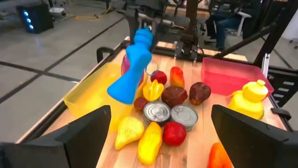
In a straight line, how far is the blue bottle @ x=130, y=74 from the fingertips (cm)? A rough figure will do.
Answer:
approx 23 centimetres
